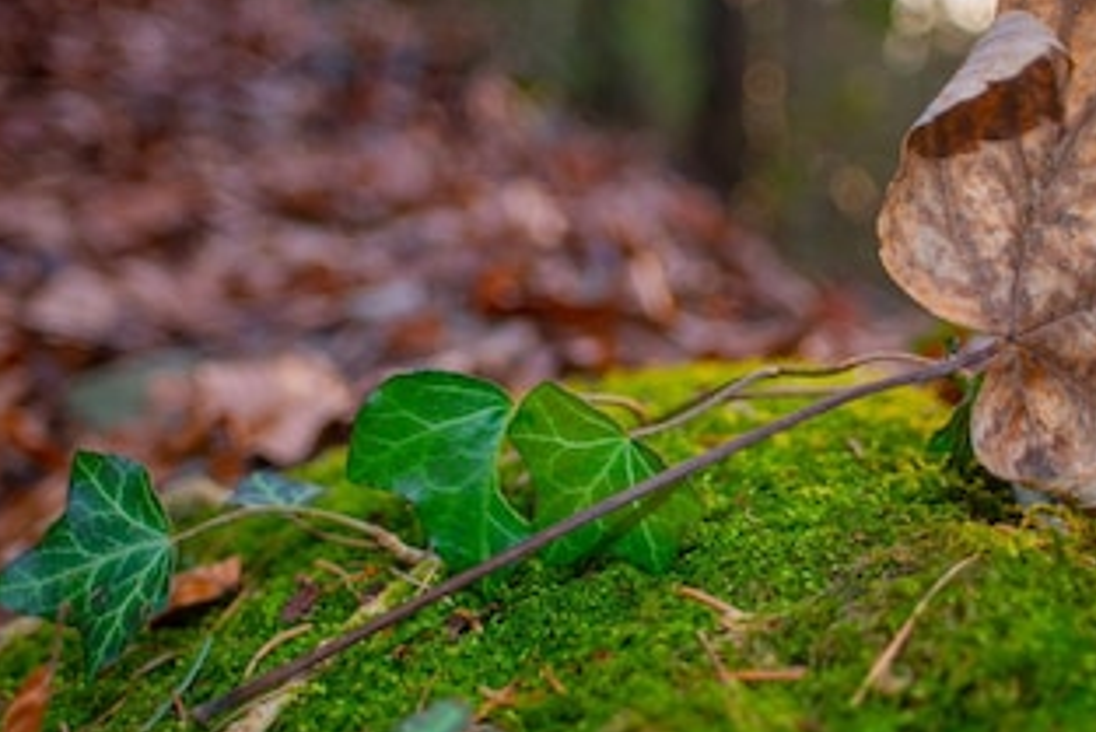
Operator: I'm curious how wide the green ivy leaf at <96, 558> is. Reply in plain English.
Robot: Roughly 0.028 meters.
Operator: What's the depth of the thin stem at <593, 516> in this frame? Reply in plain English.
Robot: The depth is 0.176 meters.
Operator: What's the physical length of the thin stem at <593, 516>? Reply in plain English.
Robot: Roughly 0.133 meters at its longest.
